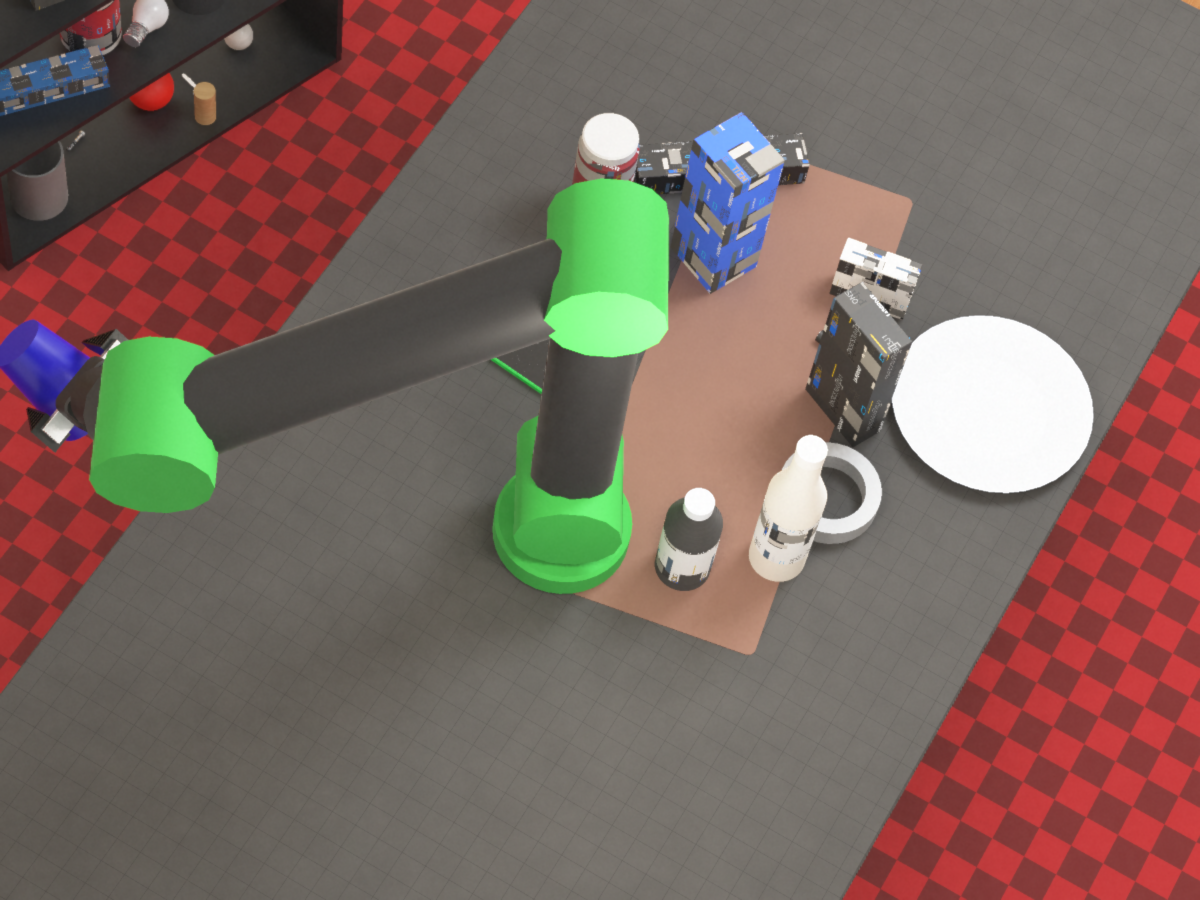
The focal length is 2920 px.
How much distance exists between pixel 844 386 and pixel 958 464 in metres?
0.157

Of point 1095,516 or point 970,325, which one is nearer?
point 970,325

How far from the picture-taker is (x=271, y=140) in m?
4.213

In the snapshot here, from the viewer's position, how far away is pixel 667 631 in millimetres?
3001

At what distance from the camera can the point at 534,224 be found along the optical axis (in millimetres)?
3228

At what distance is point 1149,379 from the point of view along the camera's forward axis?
13.643ft

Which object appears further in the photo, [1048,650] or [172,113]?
[172,113]

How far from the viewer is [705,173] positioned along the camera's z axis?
306.5 centimetres

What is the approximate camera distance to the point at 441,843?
112.78 inches

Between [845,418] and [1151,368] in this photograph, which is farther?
[1151,368]

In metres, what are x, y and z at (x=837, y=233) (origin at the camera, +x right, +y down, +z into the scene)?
(0.265, -0.242, 3.260)

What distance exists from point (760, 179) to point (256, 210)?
4.224 ft

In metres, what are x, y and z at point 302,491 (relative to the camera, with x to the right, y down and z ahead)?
(-0.310, 0.043, 3.039)

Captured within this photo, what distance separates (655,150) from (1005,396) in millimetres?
474

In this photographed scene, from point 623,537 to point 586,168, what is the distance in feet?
1.356

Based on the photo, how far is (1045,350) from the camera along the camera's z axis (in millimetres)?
3194

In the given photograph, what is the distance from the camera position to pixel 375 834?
2.862 meters
